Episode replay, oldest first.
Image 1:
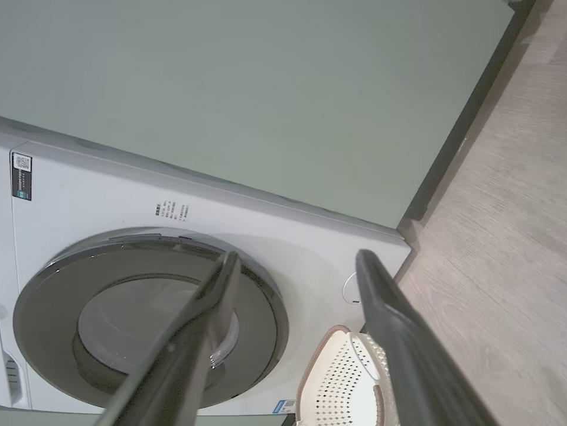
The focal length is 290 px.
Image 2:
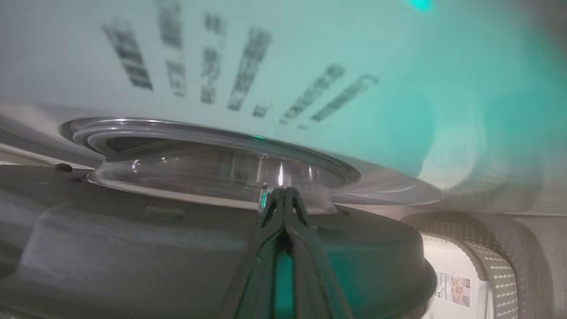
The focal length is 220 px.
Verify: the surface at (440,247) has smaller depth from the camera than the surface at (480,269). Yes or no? No.
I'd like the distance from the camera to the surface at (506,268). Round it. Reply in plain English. Around 33 cm.
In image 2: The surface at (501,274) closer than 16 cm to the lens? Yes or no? No.
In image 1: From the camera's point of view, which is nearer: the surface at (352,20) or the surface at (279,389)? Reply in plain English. Pretty sure it's the surface at (352,20).
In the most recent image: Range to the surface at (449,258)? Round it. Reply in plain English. 31 cm or so.
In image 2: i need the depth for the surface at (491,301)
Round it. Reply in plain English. Around 27 cm.
